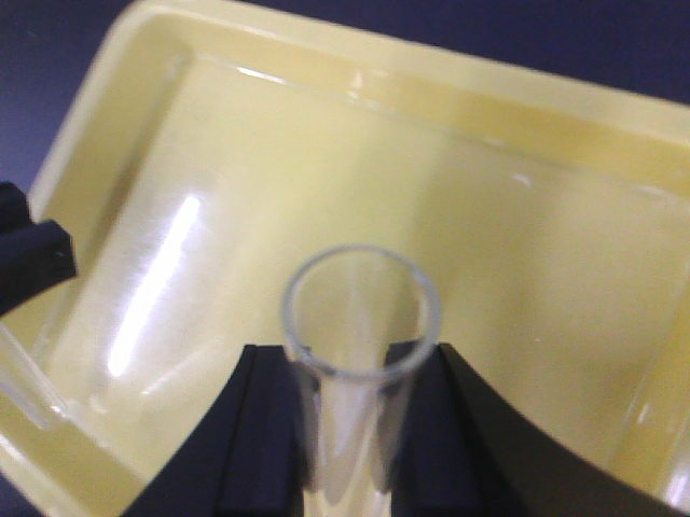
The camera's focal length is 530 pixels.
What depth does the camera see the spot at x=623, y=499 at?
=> 6.3 centimeters
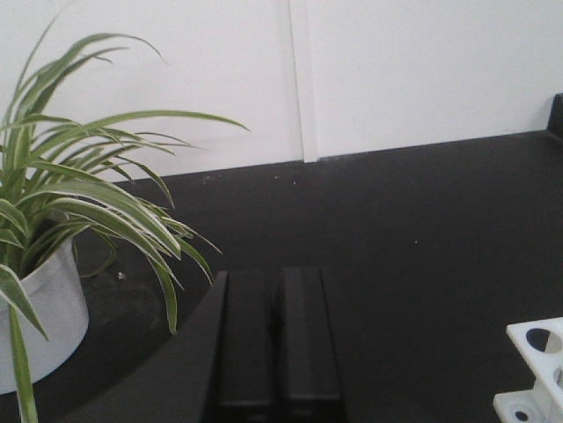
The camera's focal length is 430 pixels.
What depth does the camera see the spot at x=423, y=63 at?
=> 73.0 centimeters
